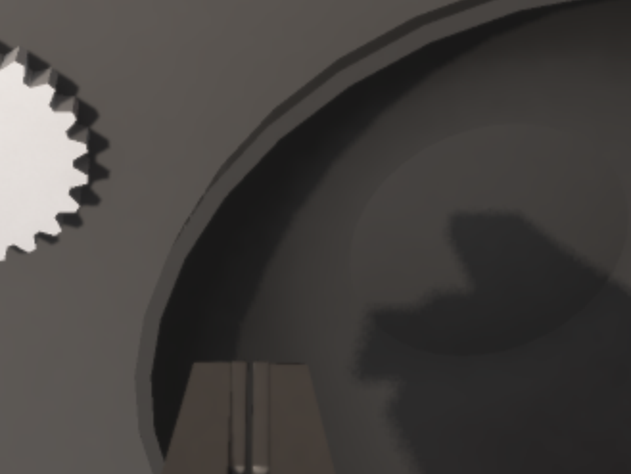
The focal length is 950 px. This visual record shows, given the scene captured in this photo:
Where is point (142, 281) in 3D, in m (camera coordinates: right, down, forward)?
(-0.041, 0.011, 0.224)

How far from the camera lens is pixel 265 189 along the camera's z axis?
0.635 feet

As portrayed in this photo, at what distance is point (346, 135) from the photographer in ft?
0.653

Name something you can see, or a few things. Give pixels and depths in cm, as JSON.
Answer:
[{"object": "bowl", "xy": [543, 294], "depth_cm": 23.8}]

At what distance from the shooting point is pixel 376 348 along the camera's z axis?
0.240 m

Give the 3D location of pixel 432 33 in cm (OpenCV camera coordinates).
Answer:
(1.8, -3.1, 14.4)

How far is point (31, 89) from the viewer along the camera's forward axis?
18.5 centimetres

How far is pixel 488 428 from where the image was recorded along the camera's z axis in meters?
0.252

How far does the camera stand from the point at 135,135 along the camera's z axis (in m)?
0.202

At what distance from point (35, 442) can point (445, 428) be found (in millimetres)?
109

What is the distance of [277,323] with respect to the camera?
0.223m

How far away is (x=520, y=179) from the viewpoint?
0.218 m
